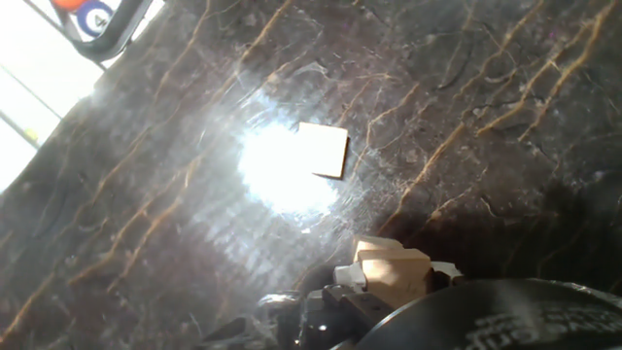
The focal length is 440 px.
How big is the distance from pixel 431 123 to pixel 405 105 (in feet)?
0.072

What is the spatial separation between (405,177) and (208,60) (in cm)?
15.9

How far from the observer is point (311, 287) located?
29.9 cm

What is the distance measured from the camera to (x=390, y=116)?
0.303 m

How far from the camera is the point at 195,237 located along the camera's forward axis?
11.90 inches

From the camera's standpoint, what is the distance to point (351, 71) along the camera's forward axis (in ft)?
1.001

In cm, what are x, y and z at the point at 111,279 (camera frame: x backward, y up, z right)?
(-30.2, -6.9, -14.1)

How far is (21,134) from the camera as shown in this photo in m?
0.312

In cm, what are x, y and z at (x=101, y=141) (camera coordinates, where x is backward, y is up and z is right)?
(-30.7, 2.5, -15.0)

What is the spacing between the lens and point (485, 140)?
30.1 cm

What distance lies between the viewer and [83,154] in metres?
0.307

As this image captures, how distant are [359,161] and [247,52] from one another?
4.28 inches

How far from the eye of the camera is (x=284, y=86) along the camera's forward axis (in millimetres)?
306

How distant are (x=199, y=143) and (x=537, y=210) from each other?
23.5 centimetres

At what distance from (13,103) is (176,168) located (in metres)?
0.129

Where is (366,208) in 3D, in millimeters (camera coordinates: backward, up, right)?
(-301, -21, 34)

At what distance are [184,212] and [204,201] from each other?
0.016 m

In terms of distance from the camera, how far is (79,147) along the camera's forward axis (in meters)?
0.307
